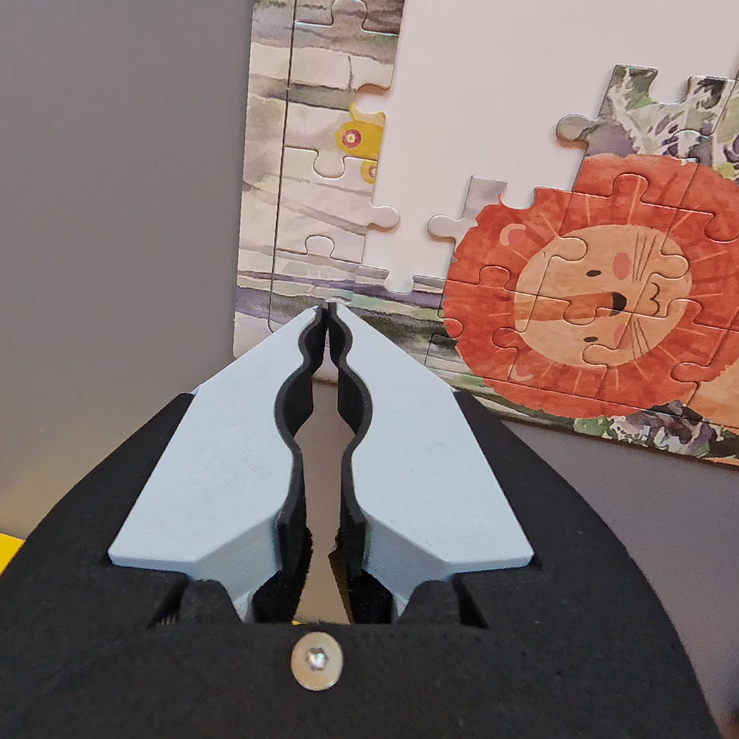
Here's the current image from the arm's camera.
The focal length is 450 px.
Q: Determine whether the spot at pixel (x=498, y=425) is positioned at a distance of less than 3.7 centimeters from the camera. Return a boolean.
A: false
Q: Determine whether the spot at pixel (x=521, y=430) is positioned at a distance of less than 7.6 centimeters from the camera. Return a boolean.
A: false
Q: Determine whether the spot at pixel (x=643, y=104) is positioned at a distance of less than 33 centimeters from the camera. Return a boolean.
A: true
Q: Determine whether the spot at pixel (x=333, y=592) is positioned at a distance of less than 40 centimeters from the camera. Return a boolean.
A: true
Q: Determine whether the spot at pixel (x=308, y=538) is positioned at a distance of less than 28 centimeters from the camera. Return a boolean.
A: true
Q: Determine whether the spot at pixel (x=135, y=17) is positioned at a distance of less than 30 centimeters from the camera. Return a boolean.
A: true
